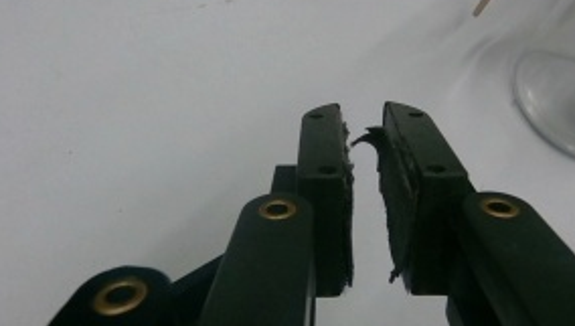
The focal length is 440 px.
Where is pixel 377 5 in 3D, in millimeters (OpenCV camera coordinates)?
(51, -89, 240)

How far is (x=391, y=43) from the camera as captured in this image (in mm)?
226

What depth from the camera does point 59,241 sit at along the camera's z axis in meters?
0.168

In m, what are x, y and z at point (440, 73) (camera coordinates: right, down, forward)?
(0.079, -0.046, 0.218)

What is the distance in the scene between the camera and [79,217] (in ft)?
0.568

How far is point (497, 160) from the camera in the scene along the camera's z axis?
0.194m

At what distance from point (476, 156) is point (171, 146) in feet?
0.444

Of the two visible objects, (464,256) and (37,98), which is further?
(37,98)

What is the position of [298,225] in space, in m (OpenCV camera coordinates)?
(0.002, 0.010, 0.073)

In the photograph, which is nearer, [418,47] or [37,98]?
[37,98]

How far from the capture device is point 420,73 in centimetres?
21.7

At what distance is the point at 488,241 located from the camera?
65 mm

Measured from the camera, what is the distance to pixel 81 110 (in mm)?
196

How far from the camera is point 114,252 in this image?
0.549 feet

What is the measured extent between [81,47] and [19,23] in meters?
0.034

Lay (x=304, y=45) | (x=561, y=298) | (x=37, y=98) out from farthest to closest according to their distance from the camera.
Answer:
(x=304, y=45)
(x=37, y=98)
(x=561, y=298)

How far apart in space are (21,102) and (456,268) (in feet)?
0.630

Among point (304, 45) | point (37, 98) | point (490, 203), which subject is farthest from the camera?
point (304, 45)

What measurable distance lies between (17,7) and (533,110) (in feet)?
0.849

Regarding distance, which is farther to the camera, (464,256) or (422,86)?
(422,86)

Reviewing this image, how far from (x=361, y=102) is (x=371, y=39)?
4.2cm

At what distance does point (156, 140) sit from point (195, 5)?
3.29 inches

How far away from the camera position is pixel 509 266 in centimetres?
6.0
